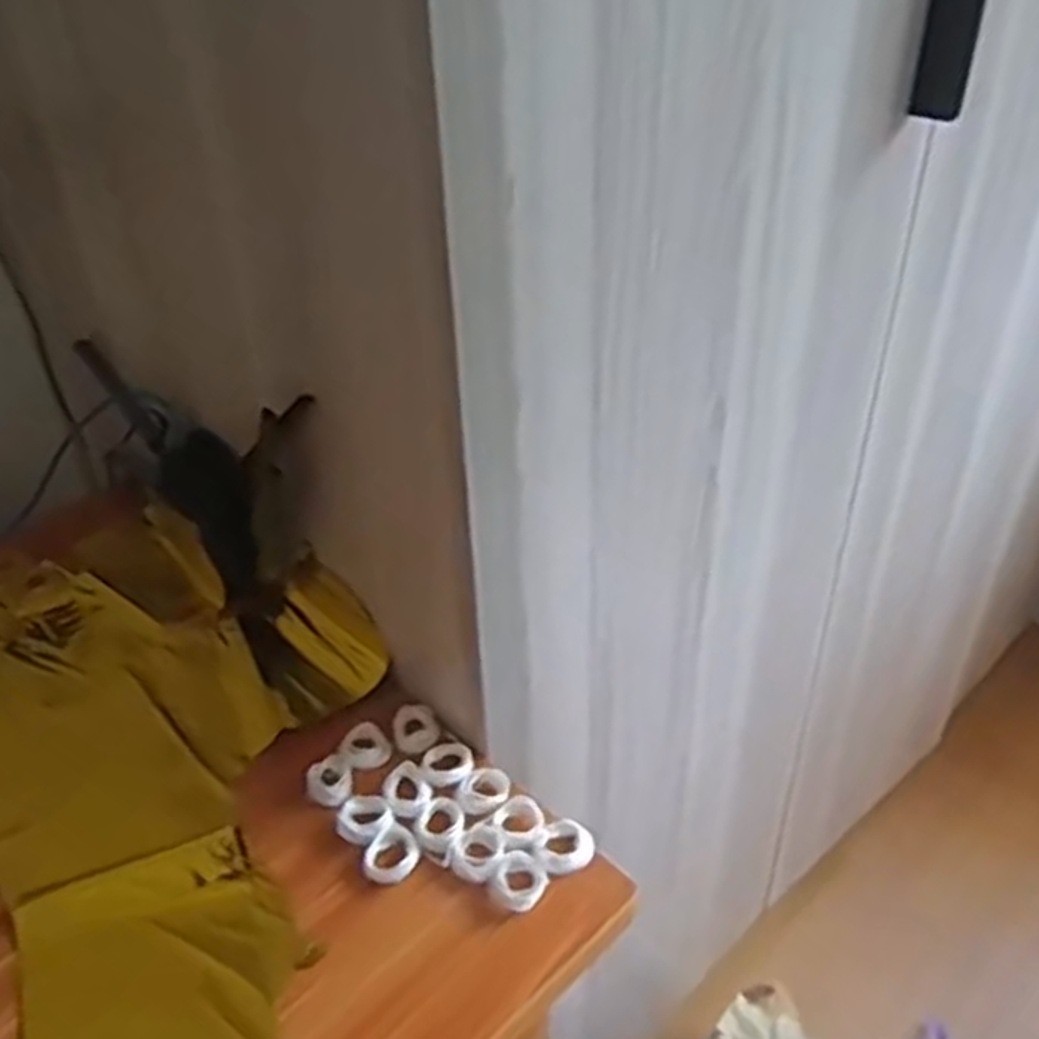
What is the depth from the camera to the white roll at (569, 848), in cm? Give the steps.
Edge pixels: (535, 848), (596, 848)
Actual span across the view ≈ 3.3 cm
Apparent span = 596 − 535 = 61 px
Focal length ≈ 1020 px
Depth = focal length × actual span / apparent span = 1020 × 3.3 / 61 = 55.2 cm
